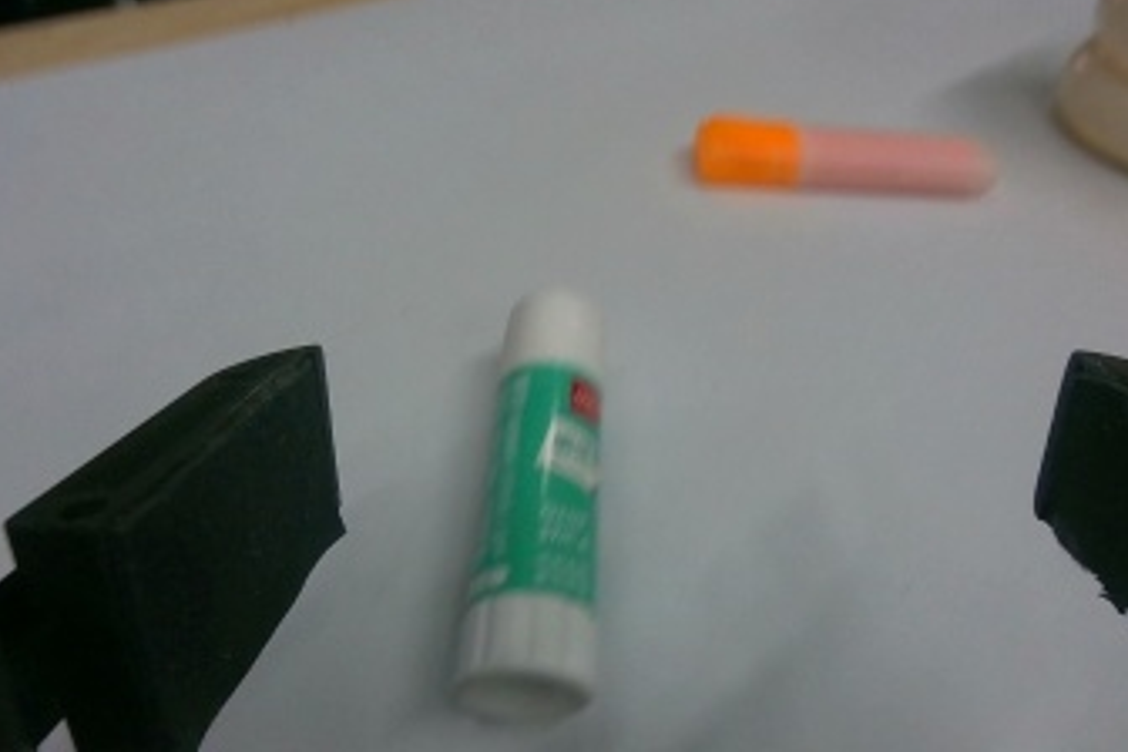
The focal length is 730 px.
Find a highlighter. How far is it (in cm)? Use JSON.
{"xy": [753, 152], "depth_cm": 26.5}
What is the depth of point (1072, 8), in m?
0.442
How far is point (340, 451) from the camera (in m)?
0.178
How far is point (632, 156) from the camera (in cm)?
28.1
